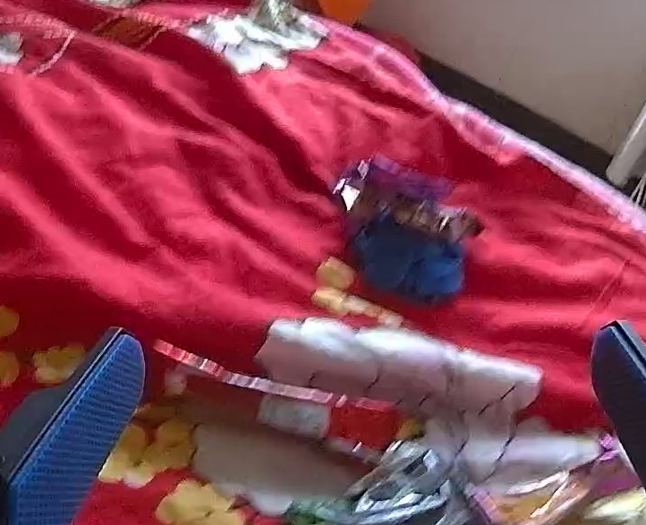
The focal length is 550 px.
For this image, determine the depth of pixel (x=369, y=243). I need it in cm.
30.2 cm

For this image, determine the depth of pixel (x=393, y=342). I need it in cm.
23.8 cm

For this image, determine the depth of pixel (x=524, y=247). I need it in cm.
36.6 cm

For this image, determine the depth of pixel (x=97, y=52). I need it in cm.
38.9 cm

